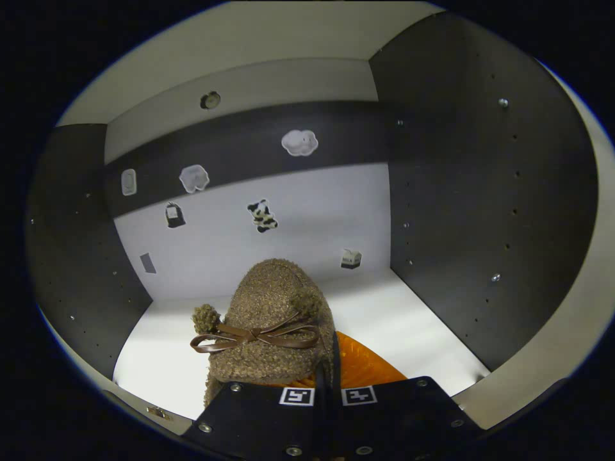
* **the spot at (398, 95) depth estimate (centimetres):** 19.1
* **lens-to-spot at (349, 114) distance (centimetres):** 26.2
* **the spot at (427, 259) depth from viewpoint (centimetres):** 23.7
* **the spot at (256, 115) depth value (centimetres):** 24.6
